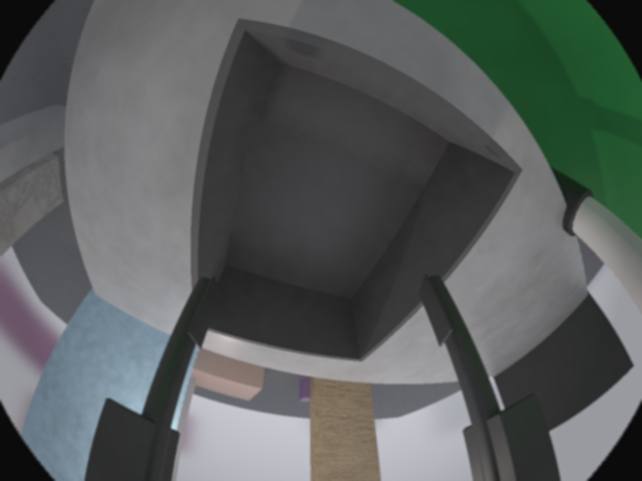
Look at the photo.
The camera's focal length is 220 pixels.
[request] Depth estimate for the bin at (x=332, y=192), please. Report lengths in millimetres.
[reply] 190 millimetres
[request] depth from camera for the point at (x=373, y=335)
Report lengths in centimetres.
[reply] 19.5 centimetres
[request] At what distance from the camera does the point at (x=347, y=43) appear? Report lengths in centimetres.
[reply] 12.0 centimetres
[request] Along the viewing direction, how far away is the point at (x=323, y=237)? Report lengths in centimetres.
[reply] 21.7 centimetres
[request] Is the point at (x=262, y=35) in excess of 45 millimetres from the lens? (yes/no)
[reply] yes
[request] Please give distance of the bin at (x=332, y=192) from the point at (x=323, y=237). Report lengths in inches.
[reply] 1.9 inches
